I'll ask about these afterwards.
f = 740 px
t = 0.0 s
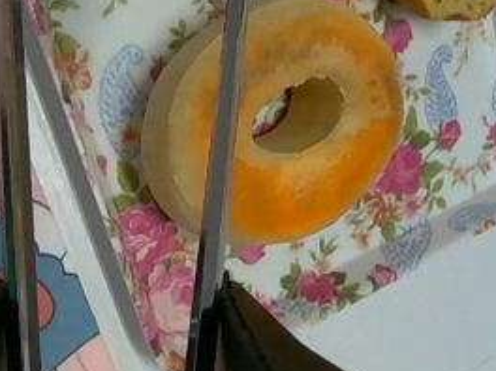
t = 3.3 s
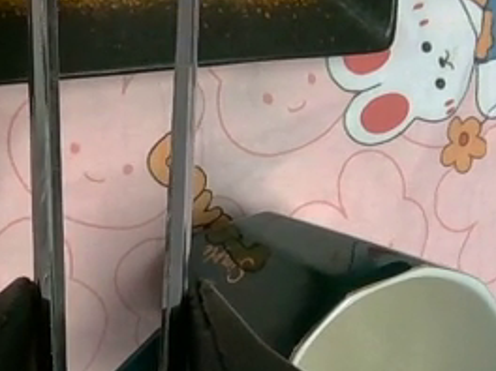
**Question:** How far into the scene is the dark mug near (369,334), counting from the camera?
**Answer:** 21.0 cm

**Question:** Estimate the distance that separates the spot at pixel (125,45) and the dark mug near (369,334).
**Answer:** 12.3 cm

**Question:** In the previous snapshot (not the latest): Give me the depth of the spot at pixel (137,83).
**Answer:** 26.0 cm

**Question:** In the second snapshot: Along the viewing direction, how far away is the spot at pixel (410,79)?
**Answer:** 32.1 cm

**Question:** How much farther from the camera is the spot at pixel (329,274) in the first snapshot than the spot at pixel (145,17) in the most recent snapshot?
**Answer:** 6.5 cm

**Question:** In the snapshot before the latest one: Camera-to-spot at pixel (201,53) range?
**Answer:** 23.6 cm

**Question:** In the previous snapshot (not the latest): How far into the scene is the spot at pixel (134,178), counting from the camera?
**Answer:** 26.4 cm

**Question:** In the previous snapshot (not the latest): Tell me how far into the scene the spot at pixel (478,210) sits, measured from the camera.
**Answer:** 34.8 cm

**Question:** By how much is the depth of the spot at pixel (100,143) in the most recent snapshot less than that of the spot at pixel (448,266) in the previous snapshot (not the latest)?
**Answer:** 9.4 cm

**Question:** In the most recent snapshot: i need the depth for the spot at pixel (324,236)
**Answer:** 23.5 cm

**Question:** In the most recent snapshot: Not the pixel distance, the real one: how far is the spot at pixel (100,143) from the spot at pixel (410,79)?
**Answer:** 13.6 cm

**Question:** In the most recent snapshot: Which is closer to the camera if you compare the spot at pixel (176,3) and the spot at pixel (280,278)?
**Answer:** the spot at pixel (280,278)

